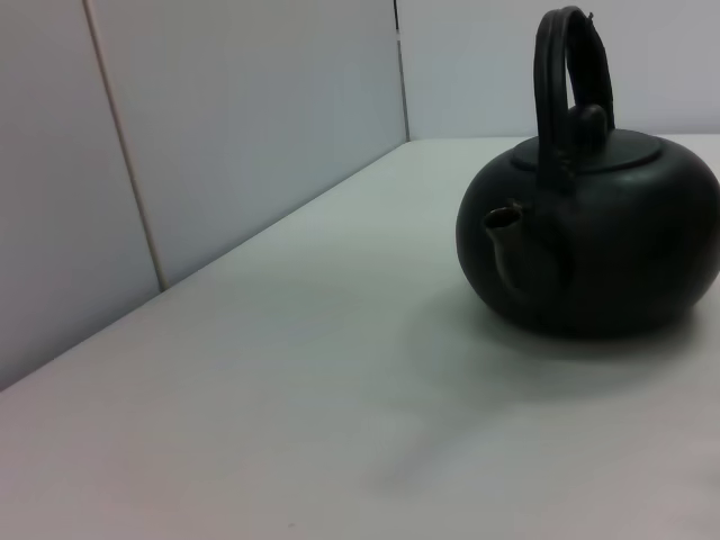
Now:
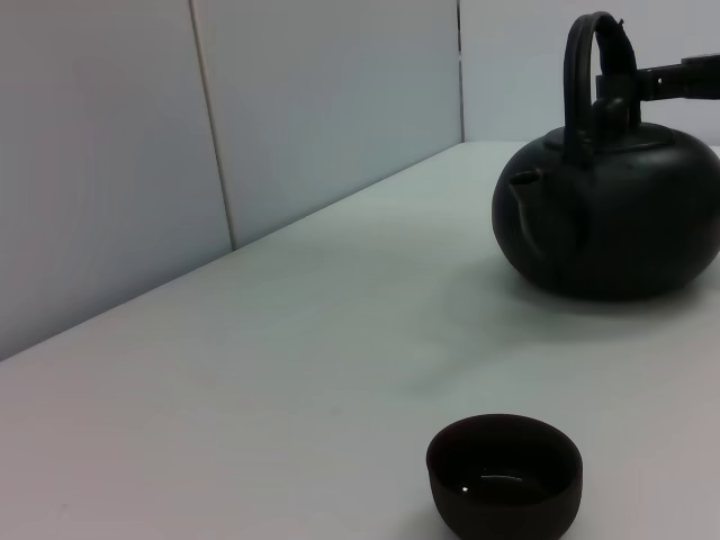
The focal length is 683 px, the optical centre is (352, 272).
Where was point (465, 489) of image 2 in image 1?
out of view
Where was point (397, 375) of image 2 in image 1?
[362, 459]
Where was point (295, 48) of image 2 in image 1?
[216, 54]
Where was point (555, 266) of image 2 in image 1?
[535, 305]
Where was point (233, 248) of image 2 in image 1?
[161, 288]
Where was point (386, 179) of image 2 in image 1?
[330, 190]
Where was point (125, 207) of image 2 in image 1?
[22, 258]
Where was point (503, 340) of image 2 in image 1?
[483, 399]
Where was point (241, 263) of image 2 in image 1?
[170, 308]
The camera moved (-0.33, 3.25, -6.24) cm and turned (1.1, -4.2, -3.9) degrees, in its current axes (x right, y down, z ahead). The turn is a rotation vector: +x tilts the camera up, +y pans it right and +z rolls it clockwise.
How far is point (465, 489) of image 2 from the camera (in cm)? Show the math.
In image 1: out of view, so can't triangulate
Estimated depth ≈ 25.3 cm
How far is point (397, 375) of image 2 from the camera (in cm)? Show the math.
In image 1: (362, 459)
Lens distortion: small
Without the rotation = (362, 459) rotated by (-1.1, 4.2, 3.9) degrees = (399, 476)
Shift in y = 476 - 375 = 101 px
Pixels from centre = 476 - 272 = 204 px
Depth = (focal length · move down - pixels from centre · move ahead) / shift = (683 · 3.25 - 204 · (-6.24)) / 101 = (2219.75 - (-1272.96)) / 101 = 3492.71 / 101 = 34.6 cm
